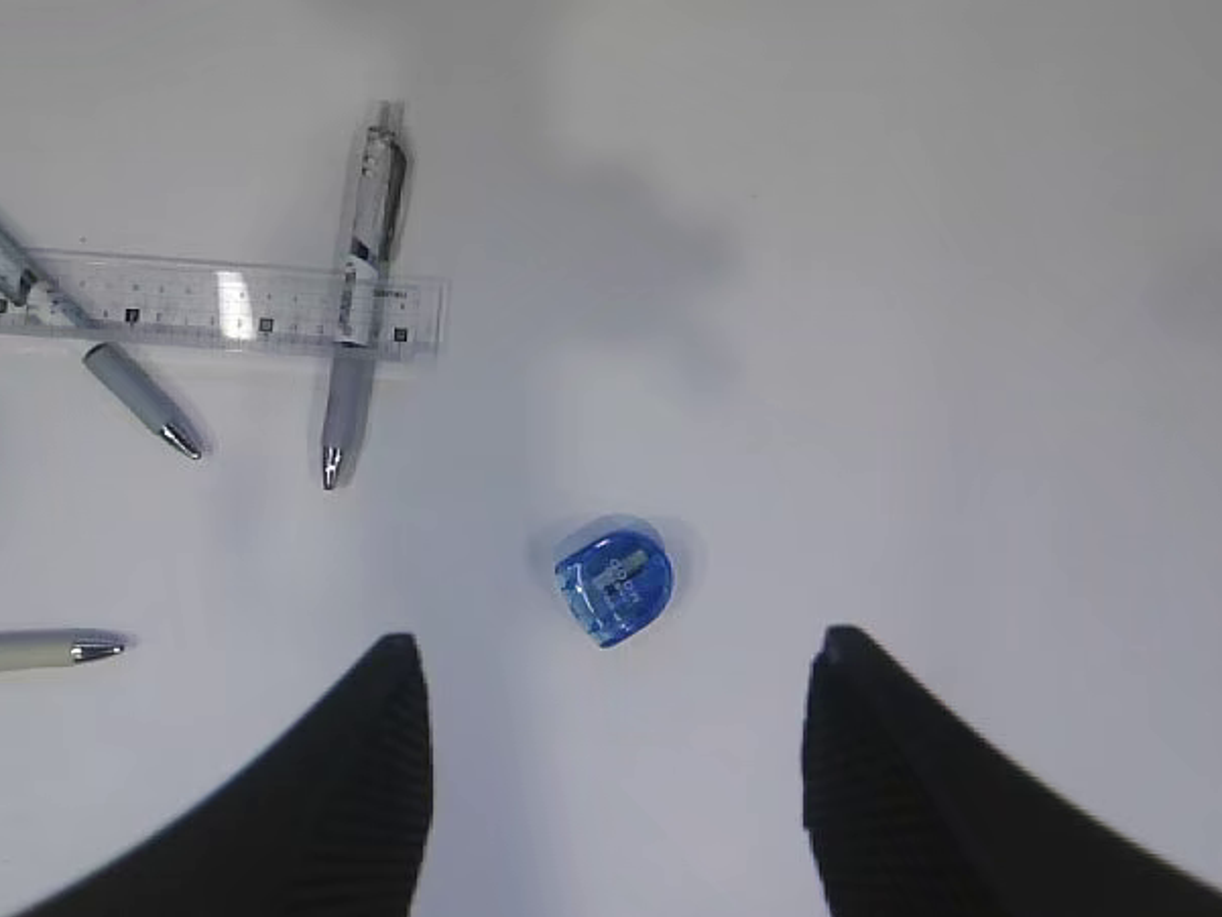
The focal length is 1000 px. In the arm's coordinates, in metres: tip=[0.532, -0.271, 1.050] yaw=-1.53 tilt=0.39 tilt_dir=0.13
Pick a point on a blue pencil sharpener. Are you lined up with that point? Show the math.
Blue pencil sharpener: pixel (619, 580)
Spot straight below the gripper: (622, 490)
Error right in the image: about -0.001 m
Error up in the image: about -0.031 m
Image right, in the arm's axes = (cos(yaw), sin(yaw)) = (cos(-1.53), sin(-1.53)) = (0.041, -0.999)
Image up, in the arm's axes = (-sin(yaw), cos(yaw)) = (0.999, 0.041)
Move = error right * image right + error up * image up = -0.001 * (0.041, -0.999) + (-0.031) * (0.999, 0.041) = (-0.031, 0.000) m
Goal = tip + move = (0.532, -0.271) + (-0.031, 0.000) = (0.501, -0.271) m
Length of the move = sqrt((-0.031)^2 + 0.000^2) = 0.031 m
Lined up (within 0.02 m)? 0.031 >= 0.02, so no
